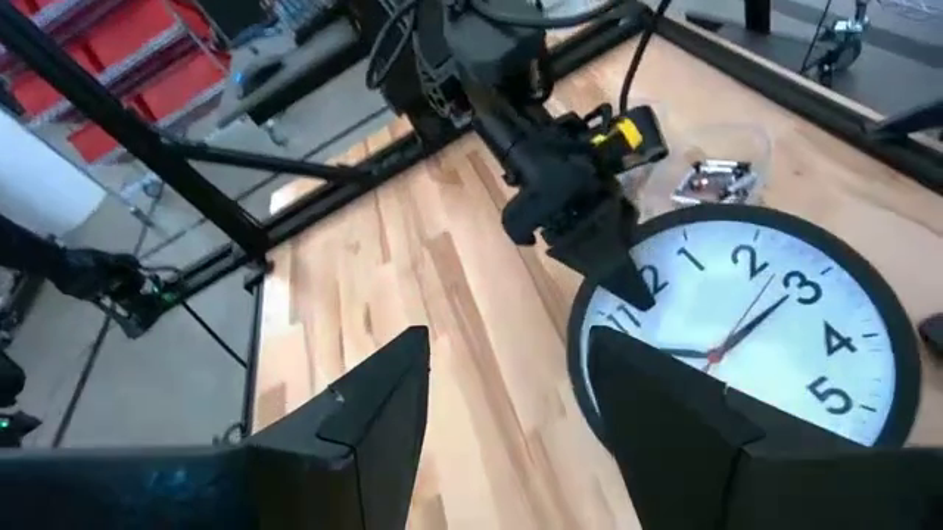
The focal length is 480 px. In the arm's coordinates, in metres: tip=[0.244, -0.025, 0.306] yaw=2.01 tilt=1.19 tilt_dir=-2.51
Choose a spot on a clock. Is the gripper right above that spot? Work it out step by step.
Clock: at (830, 336)
Going straight down, the gripper lands: below the image
Gap right in the image ≈ 0.121 m
Gap up in the image ≈ 0.096 m
Image right, in the arm's axes = (cos(yaw), sin(yaw)) = (cos(2.01), sin(2.01)) = (-0.425, 0.905)
Image up, in the arm's axes = (-sin(yaw), cos(yaw)) = (-0.905, -0.425)
Move = gap right · image right + gap up · image up = 0.121 · (-0.425, 0.905) + 0.096 · (-0.905, -0.425) = (-0.138, 0.069) m
Target = tip + move = (0.244, -0.025) + (-0.138, 0.069) = (0.106, 0.044) m
Length of the move = √((-0.138)² + 0.069²) = 0.154 m
Lined up (within 0.02 m)? 0.154 ≥ 0.02, so no
